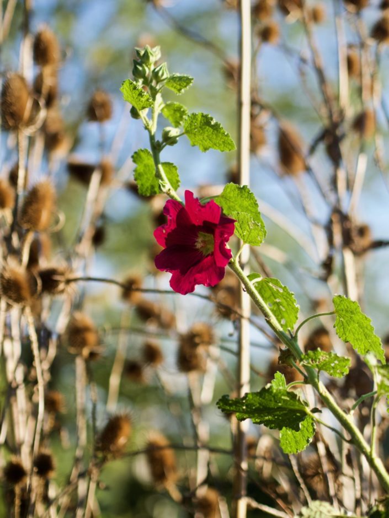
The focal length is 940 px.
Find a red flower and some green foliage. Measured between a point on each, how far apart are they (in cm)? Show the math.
Red flower: pixel (193, 243), depth ~ 66.5 cm
Green foliage: pixel (356, 327), depth ~ 63.9 cm
Offset across the image ~ 12.4 cm
Depth offset = 66.5 - 63.9 = 2.6 cm
Distance = sqrt(offset across the image**2 + depth offset**2) = sqrt(12.4**2 + 2.6**2) = 12.7 cm
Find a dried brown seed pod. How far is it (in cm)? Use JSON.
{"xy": [161, 459], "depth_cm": 122.0}
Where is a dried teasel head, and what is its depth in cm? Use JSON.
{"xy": [38, 207], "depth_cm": 110.6}
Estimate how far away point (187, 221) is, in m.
0.65
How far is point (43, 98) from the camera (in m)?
1.28
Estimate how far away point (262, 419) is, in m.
0.61
